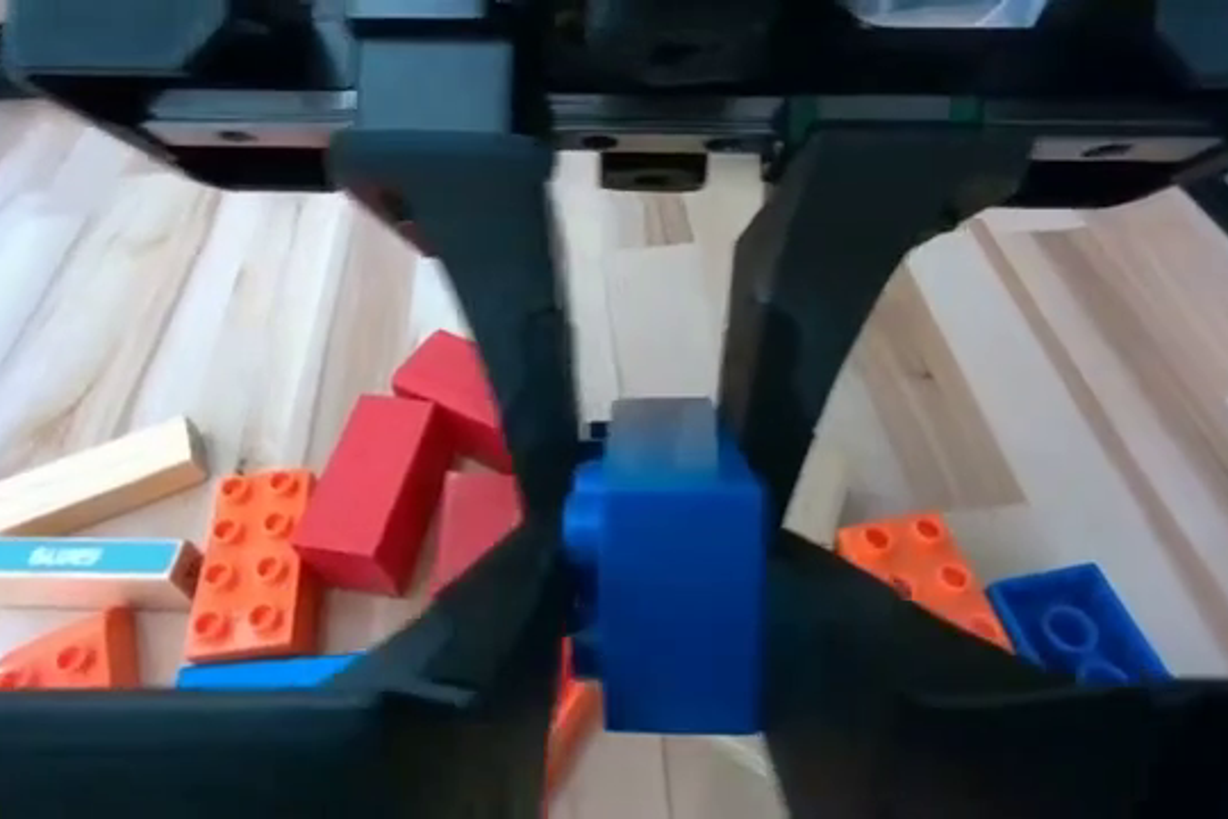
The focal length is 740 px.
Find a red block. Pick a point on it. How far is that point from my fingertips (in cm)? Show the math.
Where the fingertips would meet: at (641, 544), depth ≈ 11.0 cm
Red block: at (376, 490), depth ≈ 23.3 cm
Ahead = object depth − fingertip depth = 23.3 − 11.0 = 12.3 cm
Right of the fingertips ≈ -7.2 cm
Down from the fingertips ≈ 0.5 cm
Distance = √(ahead² + right² + down²) = √(12.3² + (-7.2)² + 0.5²) = 14.3 cm
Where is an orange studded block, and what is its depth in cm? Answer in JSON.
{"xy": [255, 601], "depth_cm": 22.3}
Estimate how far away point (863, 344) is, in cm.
29.5
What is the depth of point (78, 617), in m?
0.243
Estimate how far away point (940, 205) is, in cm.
9.6
